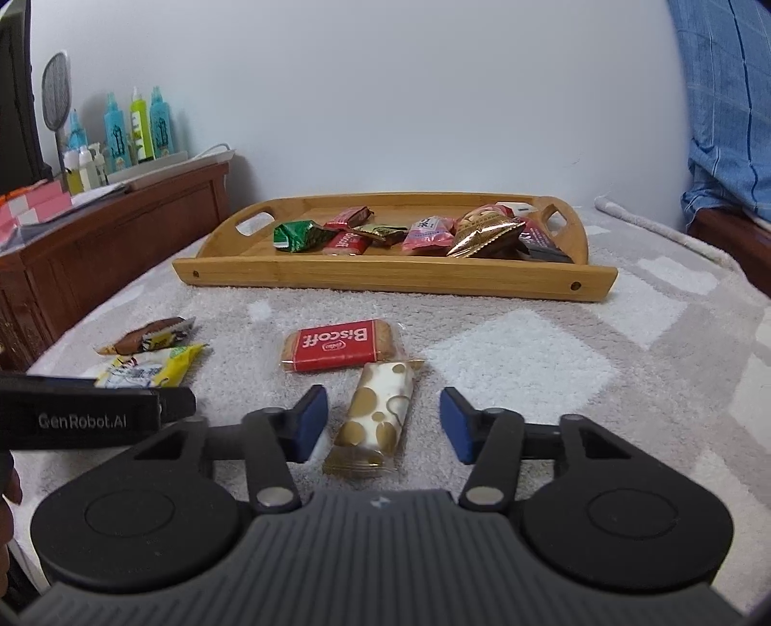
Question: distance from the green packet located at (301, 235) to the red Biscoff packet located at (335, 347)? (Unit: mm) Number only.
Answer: 162

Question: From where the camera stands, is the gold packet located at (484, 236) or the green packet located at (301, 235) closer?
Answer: gold packet

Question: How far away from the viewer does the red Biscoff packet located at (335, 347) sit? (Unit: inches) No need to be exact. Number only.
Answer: 8

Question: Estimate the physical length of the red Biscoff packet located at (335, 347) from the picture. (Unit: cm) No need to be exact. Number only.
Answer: 7

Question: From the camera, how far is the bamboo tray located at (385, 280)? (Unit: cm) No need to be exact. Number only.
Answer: 26

